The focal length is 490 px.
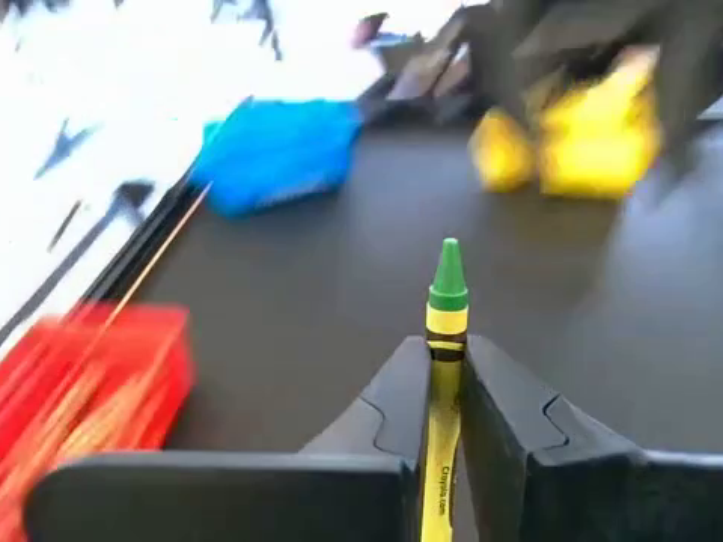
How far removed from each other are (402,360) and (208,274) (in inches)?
14.66

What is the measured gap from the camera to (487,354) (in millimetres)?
89

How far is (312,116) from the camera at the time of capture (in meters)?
0.47

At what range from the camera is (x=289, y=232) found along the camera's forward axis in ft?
1.50

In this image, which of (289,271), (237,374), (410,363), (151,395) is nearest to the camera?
(410,363)

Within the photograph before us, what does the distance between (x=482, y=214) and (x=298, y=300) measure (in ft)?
0.59

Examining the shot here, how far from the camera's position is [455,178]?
479 millimetres

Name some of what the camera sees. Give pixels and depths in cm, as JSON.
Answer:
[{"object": "green crayon", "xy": [449, 289], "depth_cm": 9.5}]

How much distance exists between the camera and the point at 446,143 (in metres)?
0.53

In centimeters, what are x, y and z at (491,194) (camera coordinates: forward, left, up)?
(45.3, -12.2, 7.1)

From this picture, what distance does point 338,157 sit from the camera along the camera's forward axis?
48.3cm

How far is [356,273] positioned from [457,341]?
1.023 feet

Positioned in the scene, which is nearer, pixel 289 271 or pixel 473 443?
pixel 473 443

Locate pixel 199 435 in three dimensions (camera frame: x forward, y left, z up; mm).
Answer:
(320, 106, -108)

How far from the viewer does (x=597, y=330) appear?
1.084ft

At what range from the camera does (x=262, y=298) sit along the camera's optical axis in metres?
0.40

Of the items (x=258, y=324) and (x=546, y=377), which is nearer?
(x=546, y=377)

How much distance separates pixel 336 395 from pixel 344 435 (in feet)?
0.89
